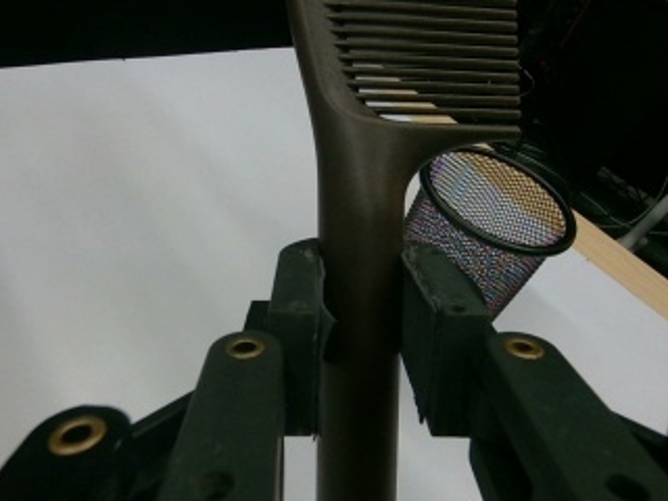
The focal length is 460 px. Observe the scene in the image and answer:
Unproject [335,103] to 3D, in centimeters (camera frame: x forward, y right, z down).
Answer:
(7.7, 0.0, -2.5)

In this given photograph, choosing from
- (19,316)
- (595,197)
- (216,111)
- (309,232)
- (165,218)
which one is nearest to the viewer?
(19,316)

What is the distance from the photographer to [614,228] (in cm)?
164.7

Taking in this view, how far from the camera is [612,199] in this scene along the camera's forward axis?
177.3cm

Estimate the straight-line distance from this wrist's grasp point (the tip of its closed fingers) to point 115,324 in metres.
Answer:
0.185

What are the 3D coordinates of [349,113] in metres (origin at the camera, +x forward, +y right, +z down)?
(0.077, 0.003, -0.023)

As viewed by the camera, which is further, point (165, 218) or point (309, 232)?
point (309, 232)

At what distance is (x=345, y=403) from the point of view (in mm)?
87

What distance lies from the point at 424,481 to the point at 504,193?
17.0cm

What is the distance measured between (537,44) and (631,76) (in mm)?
467

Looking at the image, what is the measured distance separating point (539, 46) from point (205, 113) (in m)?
1.800

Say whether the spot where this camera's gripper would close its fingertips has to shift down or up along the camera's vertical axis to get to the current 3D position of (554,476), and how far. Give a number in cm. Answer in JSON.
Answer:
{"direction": "down", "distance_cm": 1.7}

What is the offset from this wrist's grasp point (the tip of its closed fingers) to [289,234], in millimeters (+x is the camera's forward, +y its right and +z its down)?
(215, -38, -18)

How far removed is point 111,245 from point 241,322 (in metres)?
0.097

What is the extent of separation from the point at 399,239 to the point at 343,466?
4.5 cm

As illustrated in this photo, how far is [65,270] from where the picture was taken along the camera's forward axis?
10.21 inches

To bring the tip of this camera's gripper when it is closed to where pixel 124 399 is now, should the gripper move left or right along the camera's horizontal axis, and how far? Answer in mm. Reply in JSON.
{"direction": "left", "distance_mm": 108}

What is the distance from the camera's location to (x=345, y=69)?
0.078 meters

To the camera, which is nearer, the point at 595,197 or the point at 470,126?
the point at 470,126

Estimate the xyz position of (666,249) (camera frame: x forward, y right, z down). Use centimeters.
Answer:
(167.3, 120.9, -0.4)

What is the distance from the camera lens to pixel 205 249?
0.298 metres

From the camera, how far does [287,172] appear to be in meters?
0.376

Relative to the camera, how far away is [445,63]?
0.269 feet

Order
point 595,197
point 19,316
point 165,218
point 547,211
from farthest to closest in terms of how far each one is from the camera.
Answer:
point 595,197, point 165,218, point 547,211, point 19,316

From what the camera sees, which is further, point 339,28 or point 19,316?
point 19,316

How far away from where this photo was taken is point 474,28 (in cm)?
8.3
